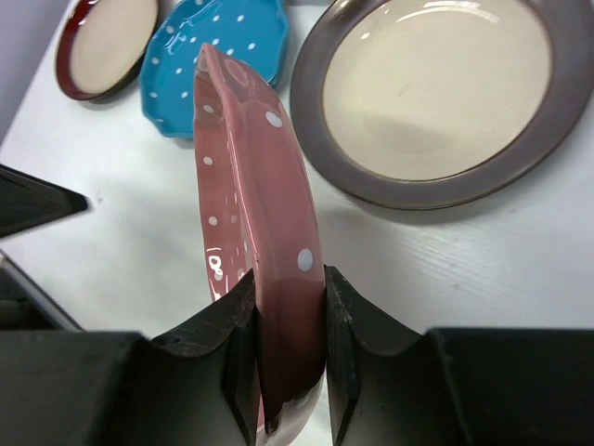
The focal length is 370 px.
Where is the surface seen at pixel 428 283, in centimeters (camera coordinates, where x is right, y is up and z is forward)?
(10.1, -4.7, 27.3)

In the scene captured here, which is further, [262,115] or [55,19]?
[55,19]

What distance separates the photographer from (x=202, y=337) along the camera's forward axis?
7.5 centimetres

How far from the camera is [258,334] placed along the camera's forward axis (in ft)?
0.345

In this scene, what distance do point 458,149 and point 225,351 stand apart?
259mm

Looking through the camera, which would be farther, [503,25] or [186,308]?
[186,308]

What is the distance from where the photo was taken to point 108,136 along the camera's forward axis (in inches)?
18.62

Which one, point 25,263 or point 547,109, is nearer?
point 547,109

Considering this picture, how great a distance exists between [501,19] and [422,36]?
0.193 feet

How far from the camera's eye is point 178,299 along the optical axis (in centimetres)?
37.0

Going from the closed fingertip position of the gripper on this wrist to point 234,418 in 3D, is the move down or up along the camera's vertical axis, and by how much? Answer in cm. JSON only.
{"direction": "down", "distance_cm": 1.9}

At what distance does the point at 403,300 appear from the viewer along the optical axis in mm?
278

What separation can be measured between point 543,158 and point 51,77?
65.9 centimetres

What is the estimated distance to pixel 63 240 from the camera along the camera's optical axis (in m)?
0.470

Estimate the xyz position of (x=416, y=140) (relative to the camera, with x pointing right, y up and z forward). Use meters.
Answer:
(0.097, 0.064, 0.288)

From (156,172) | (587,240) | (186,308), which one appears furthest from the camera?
(156,172)

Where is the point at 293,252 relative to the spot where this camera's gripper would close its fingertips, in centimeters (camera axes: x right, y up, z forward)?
(0.0, 1.1, -3.8)

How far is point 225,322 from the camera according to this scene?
0.086 meters

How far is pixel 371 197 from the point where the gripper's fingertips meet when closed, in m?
0.148

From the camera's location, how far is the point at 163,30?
43.5 centimetres

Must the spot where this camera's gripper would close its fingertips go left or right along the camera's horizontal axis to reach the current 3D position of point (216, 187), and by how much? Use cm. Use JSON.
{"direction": "left", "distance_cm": 5.1}

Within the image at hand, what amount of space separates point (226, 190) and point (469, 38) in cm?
22.9

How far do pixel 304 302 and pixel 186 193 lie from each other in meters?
0.312

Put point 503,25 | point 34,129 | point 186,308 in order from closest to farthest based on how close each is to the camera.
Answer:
1. point 503,25
2. point 186,308
3. point 34,129

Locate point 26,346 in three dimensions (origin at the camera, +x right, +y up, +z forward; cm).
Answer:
(-2.5, -1.2, 3.3)

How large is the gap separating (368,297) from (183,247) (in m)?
0.200

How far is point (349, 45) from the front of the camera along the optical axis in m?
0.329
